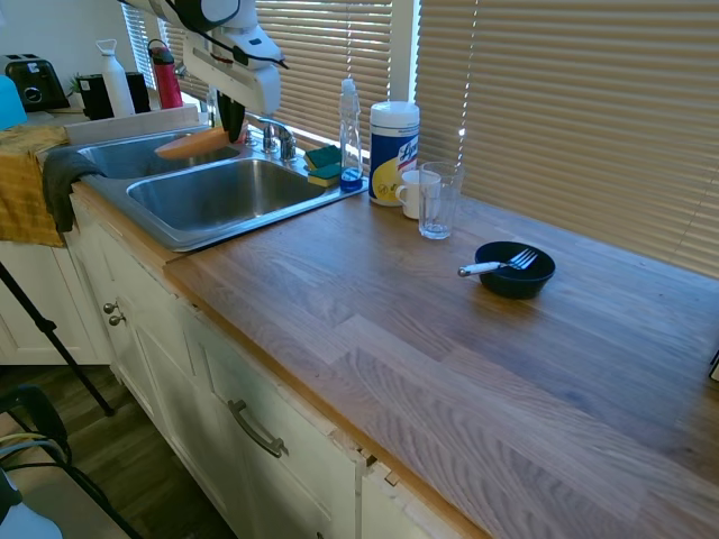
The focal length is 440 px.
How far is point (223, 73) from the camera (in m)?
0.74
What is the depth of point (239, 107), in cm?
78.6
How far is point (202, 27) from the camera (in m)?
0.60
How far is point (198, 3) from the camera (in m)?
0.56
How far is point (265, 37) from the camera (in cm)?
70.5
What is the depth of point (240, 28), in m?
0.67
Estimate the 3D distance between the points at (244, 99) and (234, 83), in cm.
3.0
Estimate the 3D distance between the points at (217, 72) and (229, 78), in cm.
3.0
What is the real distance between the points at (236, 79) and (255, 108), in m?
0.06
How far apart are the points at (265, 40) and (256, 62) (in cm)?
5.4
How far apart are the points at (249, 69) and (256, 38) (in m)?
0.05
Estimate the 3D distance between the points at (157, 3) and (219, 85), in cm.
18.7
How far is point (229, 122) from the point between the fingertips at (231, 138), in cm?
4.1
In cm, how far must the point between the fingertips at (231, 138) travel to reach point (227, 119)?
4.4
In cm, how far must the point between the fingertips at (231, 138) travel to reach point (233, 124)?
4.5
